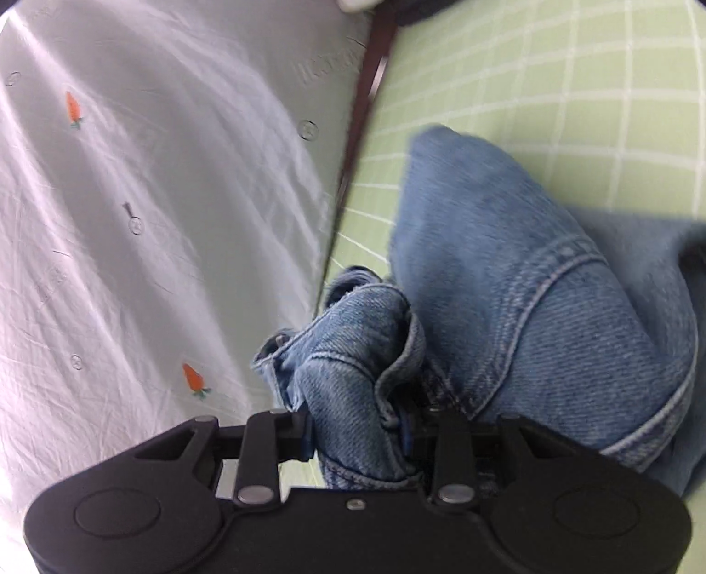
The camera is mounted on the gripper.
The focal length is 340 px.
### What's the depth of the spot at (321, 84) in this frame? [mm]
That's 418 mm.

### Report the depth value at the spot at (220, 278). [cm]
It's about 48.4 cm away.

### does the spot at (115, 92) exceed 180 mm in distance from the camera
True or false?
true

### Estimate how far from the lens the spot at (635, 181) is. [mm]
Depth: 112 mm.

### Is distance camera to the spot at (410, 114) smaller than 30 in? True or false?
true

